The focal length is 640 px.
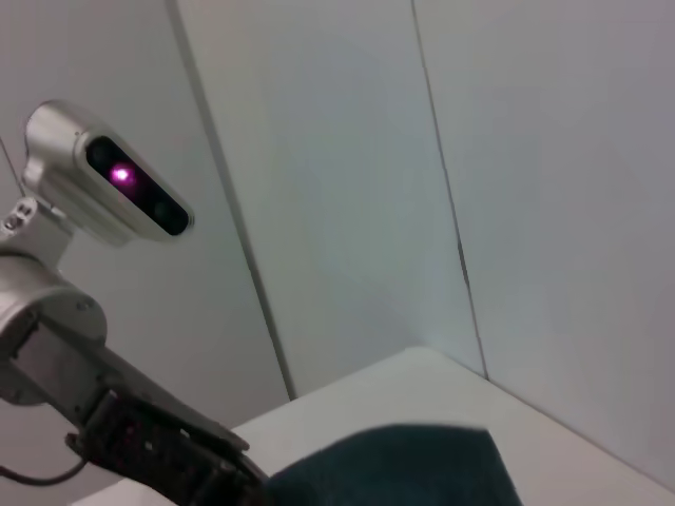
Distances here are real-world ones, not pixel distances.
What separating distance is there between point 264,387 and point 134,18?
0.783m

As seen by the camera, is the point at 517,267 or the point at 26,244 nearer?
the point at 26,244

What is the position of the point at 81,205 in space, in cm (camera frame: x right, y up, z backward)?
(-13.1, 2.5, -32.2)

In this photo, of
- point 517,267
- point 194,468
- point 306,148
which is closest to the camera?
point 194,468

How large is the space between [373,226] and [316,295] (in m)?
0.310

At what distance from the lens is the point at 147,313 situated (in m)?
1.282

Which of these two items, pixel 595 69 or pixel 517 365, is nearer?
pixel 595 69

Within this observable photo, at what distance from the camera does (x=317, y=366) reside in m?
1.145

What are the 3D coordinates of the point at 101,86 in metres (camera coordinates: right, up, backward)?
(-0.439, 0.304, -1.165)

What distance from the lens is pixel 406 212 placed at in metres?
0.629

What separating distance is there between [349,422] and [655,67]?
443mm

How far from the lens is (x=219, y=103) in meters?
1.101

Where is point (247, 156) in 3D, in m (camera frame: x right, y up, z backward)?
(-0.161, 0.164, -1.059)

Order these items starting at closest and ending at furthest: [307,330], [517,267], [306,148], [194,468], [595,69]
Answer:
[194,468] → [595,69] → [517,267] → [306,148] → [307,330]

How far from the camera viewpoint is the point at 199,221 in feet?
4.188

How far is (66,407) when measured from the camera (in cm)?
27.8

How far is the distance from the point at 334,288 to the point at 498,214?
1.431ft

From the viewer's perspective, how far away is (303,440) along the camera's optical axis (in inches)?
25.30

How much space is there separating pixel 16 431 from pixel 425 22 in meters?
1.155

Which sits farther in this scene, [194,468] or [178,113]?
[178,113]

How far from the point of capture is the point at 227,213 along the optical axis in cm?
128.9

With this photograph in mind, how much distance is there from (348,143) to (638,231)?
35.5 cm

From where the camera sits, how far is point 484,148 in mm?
487
